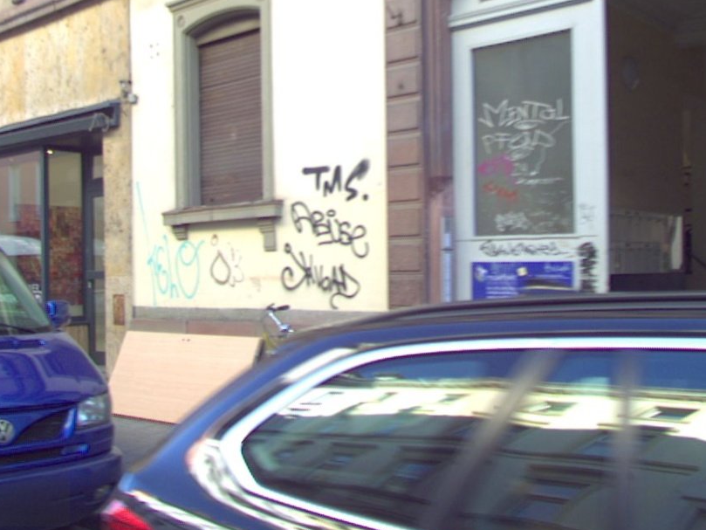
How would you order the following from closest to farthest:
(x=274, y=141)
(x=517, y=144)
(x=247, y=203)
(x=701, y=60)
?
1. (x=517, y=144)
2. (x=274, y=141)
3. (x=247, y=203)
4. (x=701, y=60)

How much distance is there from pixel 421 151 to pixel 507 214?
129cm

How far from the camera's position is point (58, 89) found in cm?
974

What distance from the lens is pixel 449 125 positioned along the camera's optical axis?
6584 millimetres

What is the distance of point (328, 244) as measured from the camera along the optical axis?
7186 mm

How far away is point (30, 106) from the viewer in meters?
10.2

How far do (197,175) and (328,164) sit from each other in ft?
5.98

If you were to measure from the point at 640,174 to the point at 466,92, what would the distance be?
3805 mm

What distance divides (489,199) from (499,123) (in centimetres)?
72

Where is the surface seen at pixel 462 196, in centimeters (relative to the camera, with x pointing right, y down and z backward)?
(82, -50, -661)

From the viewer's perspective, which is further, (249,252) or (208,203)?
(208,203)

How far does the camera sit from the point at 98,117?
8967 mm

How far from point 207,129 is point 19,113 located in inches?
127

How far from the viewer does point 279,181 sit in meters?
7.57

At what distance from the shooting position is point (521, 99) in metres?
7.69

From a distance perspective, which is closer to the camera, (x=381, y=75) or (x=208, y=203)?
(x=381, y=75)

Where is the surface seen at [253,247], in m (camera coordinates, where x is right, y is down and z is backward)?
(-0.89, -0.15, -7.75)

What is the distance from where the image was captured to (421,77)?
652 cm

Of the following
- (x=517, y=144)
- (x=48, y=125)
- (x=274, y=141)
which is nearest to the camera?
(x=517, y=144)

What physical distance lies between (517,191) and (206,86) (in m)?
3.16

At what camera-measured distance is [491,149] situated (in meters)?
7.19

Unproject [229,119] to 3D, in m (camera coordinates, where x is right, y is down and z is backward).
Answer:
(-1.17, -1.34, -8.21)

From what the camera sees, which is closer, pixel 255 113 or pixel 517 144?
pixel 517 144
